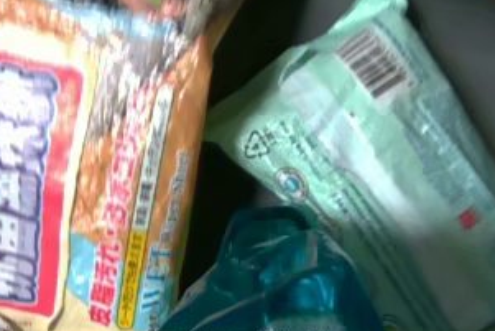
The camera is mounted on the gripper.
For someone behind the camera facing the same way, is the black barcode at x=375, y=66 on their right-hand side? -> yes
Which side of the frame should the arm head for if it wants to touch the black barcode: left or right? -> right
